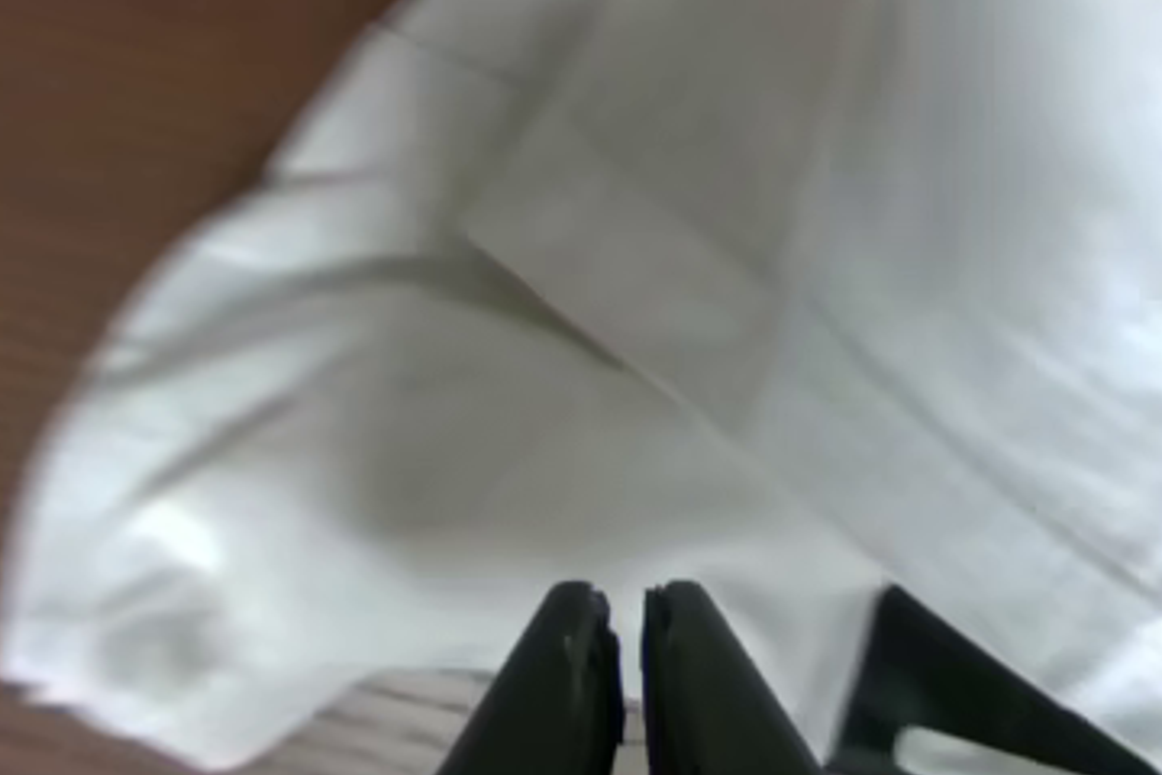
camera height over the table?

175 mm

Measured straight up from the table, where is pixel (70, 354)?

0 mm

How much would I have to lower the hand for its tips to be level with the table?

82 mm

